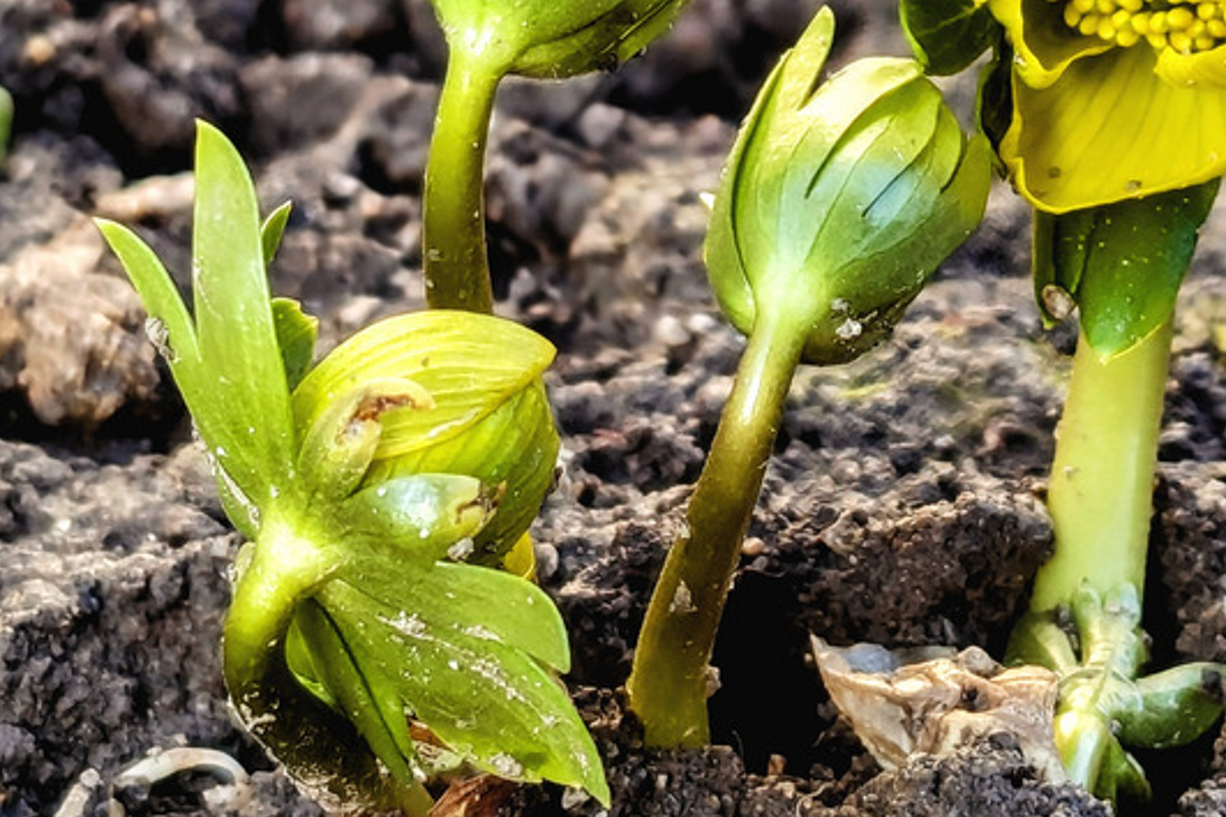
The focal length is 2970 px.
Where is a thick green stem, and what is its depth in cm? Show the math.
Position in the image: (1109, 575)
Opposite edges: (1114, 801), (1174, 280)
Size in the image = √((1174 - 1114)² + (801 - 280)²) = 524 px
Physical size ≈ 3.2 cm
Depth = focal length · physical size / size in the image = 2970 · 3.2 / 524 = 18.1 cm
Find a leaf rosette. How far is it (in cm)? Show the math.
Position in the image: (370, 520)
Opposite edges: (204, 125), (481, 769)
Size in the image = √((481 - 204)² + (769 - 125)²) = 701 px
Physical size ≈ 3.6 cm
Depth = focal length · physical size / size in the image = 2970 · 3.6 / 701 = 15.3 cm
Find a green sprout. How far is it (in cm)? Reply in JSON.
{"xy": [1157, 93], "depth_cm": 17.0}
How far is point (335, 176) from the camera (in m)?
0.233
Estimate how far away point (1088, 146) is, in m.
0.170
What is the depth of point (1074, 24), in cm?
16.9
